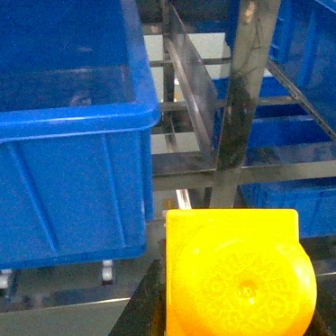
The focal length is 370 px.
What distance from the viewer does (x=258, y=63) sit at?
389 mm

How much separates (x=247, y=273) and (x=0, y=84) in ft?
2.319

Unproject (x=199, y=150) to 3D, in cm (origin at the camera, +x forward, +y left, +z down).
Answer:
(52.5, -4.5, -2.4)

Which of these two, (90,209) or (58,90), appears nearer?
(90,209)

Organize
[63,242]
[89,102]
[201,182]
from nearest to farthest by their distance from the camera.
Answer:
[63,242] → [201,182] → [89,102]

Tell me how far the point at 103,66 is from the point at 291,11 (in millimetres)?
351

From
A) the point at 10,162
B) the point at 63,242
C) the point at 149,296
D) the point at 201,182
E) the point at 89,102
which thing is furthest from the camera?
the point at 89,102

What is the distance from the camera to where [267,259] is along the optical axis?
66 mm

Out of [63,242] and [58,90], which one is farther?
[58,90]

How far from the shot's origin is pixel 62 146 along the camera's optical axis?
0.881 ft

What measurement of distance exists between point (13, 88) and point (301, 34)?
0.496 m

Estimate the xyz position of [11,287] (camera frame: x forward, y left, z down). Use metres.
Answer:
(0.948, 0.403, 0.308)

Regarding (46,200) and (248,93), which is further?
(248,93)

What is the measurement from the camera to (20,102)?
0.633m

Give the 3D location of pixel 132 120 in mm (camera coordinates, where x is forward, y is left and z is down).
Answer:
(261, 24, -33)

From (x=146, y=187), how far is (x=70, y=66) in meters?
0.468

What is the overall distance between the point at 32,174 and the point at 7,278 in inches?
29.40

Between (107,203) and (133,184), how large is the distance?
0.031m

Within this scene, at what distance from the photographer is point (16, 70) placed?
707mm

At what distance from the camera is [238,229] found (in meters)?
0.075

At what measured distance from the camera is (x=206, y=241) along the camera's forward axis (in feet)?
0.234

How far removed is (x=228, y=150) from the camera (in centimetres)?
46.6

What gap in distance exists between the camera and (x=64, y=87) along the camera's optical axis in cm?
66.5
